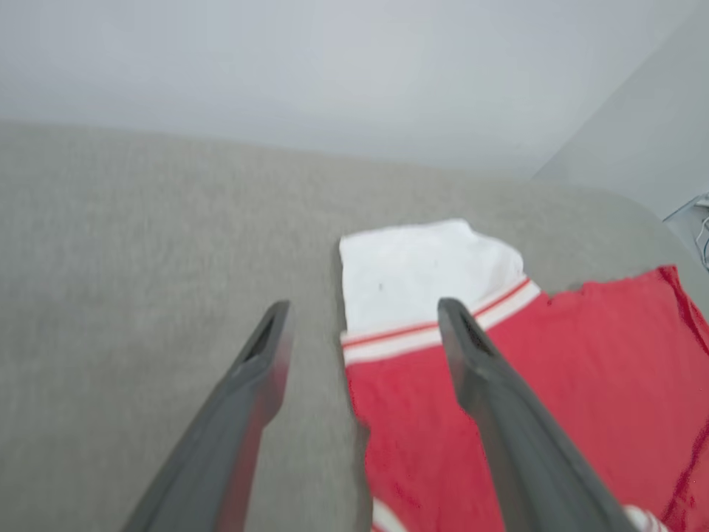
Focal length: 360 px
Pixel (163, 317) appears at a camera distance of 20.6 centimeters.
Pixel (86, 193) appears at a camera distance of 24.5 centimeters.
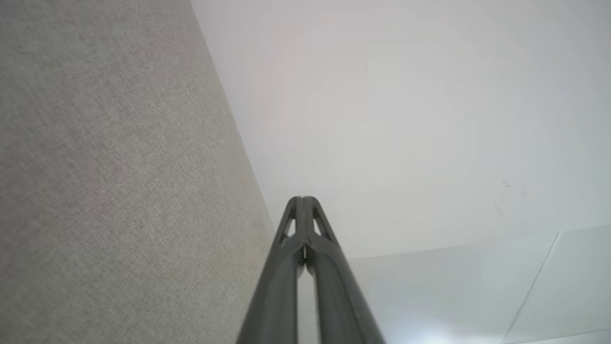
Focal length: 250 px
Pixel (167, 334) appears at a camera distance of 19.7 centimeters.
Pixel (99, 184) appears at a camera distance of 16.1 centimeters.
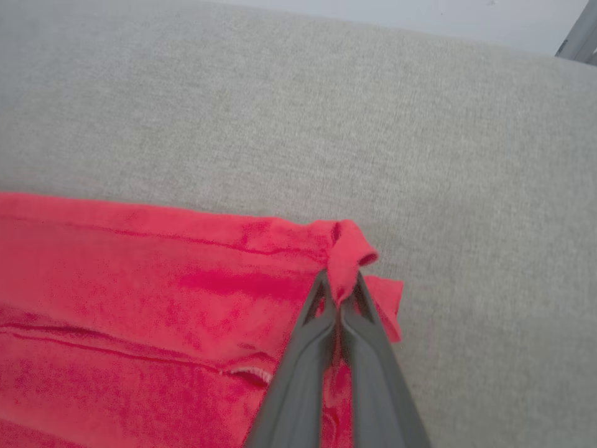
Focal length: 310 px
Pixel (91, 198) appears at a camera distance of 20.8 centimeters.
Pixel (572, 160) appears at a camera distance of 18.9 centimeters.
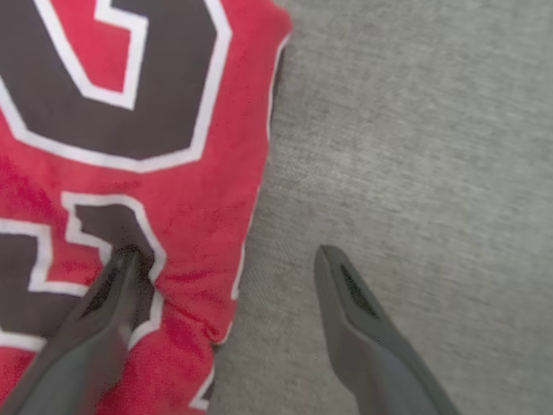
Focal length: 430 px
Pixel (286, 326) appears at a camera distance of 11.1 centimeters.
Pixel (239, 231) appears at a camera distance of 9.3 centimeters.
